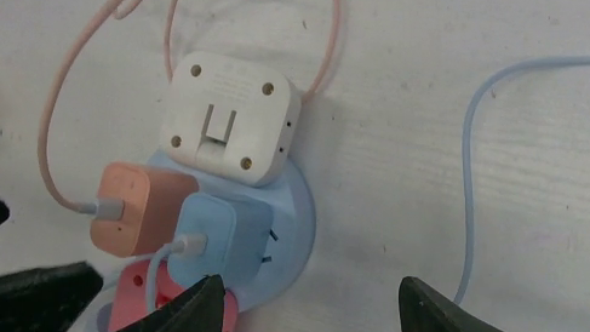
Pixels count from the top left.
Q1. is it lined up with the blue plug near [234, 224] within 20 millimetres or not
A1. no

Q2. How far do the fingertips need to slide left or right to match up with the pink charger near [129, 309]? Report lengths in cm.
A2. left 9.6 centimetres

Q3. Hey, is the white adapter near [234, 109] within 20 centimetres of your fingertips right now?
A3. yes

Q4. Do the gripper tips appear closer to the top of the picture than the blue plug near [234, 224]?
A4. no

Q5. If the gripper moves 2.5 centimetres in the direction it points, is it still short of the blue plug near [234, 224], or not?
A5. yes

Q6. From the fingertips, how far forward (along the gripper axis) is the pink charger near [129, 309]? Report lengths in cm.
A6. 4.6 centimetres

